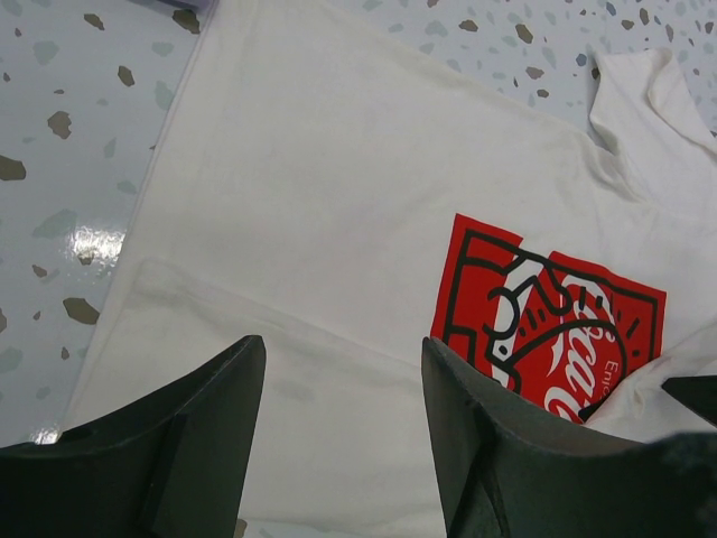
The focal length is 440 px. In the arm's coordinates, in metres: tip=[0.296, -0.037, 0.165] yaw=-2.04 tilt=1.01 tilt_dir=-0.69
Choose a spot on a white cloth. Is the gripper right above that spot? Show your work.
White cloth: at (322, 156)
Where the gripper would land: (272, 336)
Error right in the image ≈ 0.031 m
Error up in the image ≈ 0.130 m
Image right, in the arm's axes = (cos(yaw), sin(yaw)) = (cos(-2.04), sin(-2.04)) = (-0.452, -0.892)
Image up, in the arm's axes = (-sin(yaw), cos(yaw)) = (0.892, -0.452)
Move = error right × image right + error up × image up = 0.031 × (-0.452, -0.892) + 0.130 × (0.892, -0.452) = (0.102, -0.086) m
Target = tip + move = (0.296, -0.037) + (0.102, -0.086) = (0.398, -0.123) m
Distance to move = √(0.102² + (-0.086)²) = 0.133 m
Lined up (within 0.02 m)? 0.133 ≥ 0.02, so no
